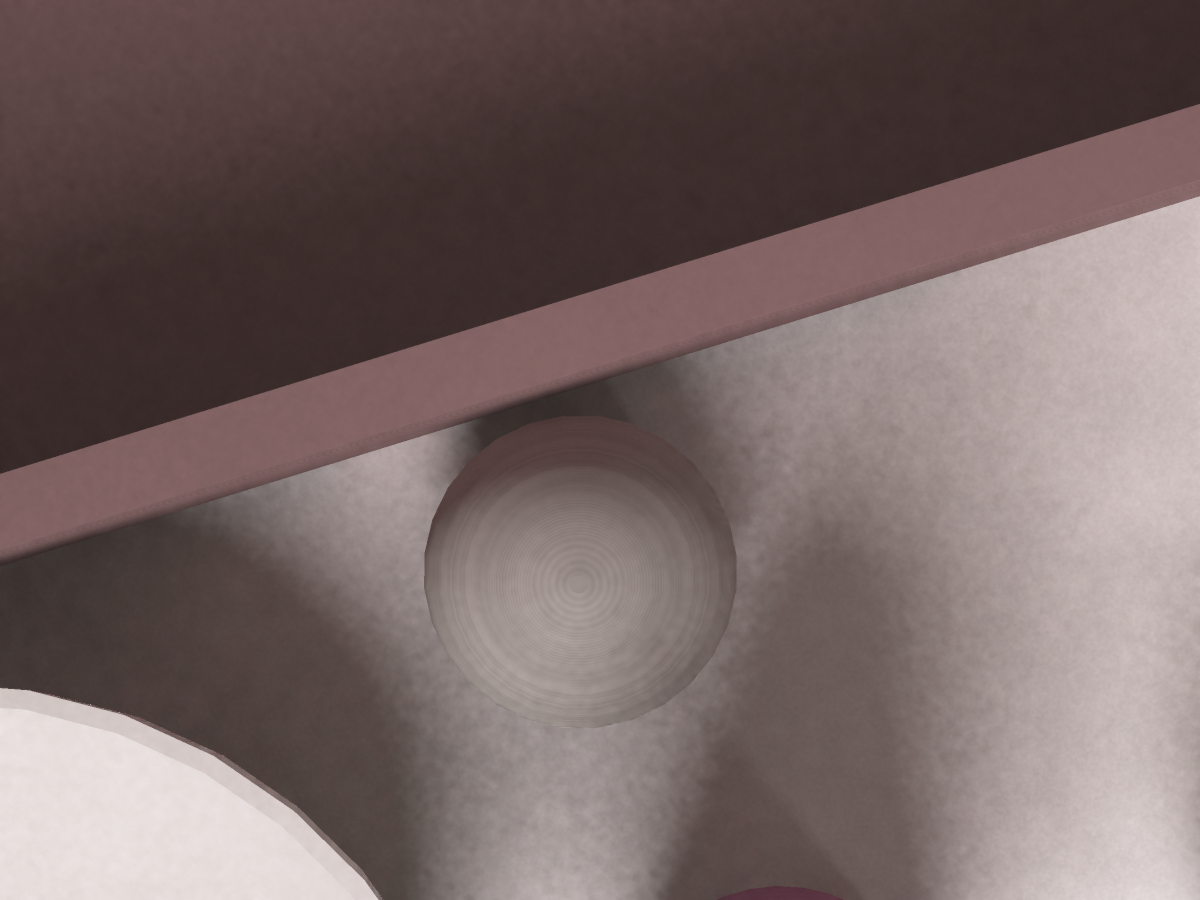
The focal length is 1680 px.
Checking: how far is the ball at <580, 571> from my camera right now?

26cm

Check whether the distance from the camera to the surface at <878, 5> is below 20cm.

No

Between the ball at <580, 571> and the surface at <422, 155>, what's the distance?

9cm

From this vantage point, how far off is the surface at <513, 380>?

24cm

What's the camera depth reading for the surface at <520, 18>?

31cm

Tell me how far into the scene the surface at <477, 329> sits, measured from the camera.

24cm

